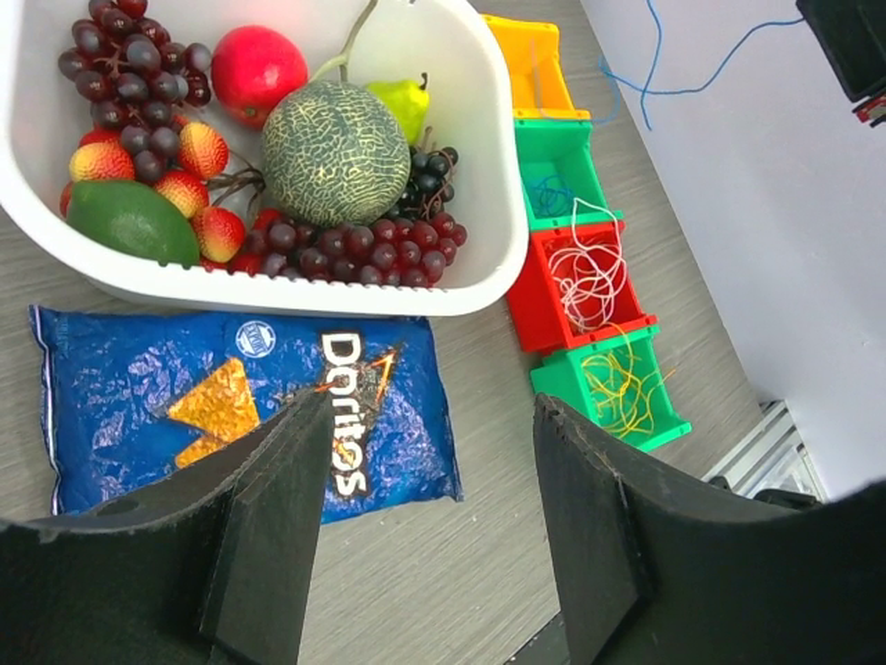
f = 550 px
- Quick one: is the fruit basket @ 42,125 leftward of the tool tip? Reply YES or NO.
- YES
- Say whether the melon is less than 14 cm from the pincer tips. Reply YES or NO.
- NO
- What's the spacing between the jaw tips and the chip bag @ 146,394? Answer in cm.
- 30.0 cm
- Distance of the fruit basket @ 42,125 from the lens? Answer in cm.
- 32.9 cm
